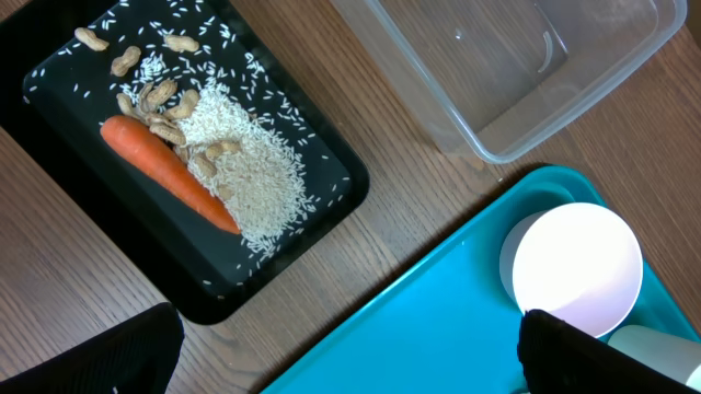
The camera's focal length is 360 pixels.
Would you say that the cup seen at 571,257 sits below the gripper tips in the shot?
no
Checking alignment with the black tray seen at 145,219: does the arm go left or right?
left
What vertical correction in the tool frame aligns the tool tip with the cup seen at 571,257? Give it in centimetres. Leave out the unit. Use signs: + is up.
-12.5
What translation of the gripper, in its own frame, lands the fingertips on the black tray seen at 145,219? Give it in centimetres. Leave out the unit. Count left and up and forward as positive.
[17.9, -7.9, 19.5]
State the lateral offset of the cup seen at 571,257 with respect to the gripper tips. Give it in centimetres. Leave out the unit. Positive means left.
-20.7
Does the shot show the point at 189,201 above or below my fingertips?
above
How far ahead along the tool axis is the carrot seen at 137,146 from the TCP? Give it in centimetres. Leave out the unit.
19.7
